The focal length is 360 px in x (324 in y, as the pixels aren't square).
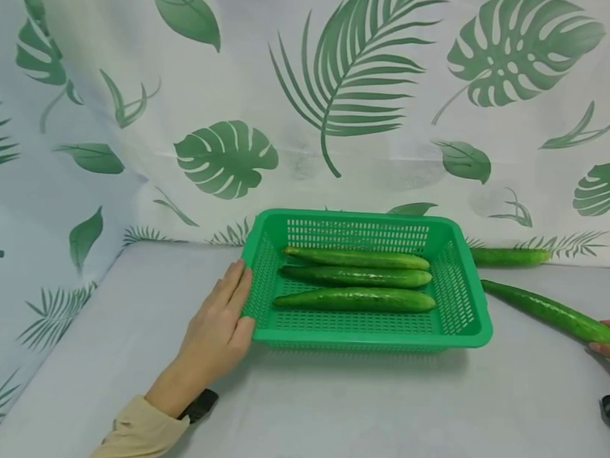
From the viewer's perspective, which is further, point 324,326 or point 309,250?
point 309,250

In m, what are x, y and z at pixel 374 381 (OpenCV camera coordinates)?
(0.098, 0.239, 0.496)

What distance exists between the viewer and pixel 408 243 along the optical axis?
0.65m

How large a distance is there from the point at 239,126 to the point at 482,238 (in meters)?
0.47

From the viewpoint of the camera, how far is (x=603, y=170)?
443mm

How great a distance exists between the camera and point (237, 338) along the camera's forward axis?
43.4 cm

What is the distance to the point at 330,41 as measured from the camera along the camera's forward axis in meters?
0.40

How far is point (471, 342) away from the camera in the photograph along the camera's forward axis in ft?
1.44

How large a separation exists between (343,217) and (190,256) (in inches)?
11.86

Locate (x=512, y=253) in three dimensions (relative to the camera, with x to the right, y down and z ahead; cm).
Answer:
(38.8, 5.1, 62.7)

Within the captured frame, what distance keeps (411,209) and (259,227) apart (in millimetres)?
258

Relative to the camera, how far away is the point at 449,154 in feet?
1.60

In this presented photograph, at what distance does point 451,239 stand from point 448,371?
229 millimetres

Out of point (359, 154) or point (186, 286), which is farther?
point (186, 286)

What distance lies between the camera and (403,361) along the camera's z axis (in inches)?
20.15

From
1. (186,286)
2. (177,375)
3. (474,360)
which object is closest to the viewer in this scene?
(177,375)

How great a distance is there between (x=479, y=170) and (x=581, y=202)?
173 millimetres

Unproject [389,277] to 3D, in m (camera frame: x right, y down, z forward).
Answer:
(0.139, 0.088, 0.581)

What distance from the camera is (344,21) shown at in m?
0.38

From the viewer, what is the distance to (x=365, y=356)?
0.52 m

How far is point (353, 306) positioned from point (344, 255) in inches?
4.12

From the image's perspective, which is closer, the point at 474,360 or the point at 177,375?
the point at 177,375

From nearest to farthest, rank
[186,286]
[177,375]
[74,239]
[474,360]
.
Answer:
[177,375] → [474,360] → [74,239] → [186,286]
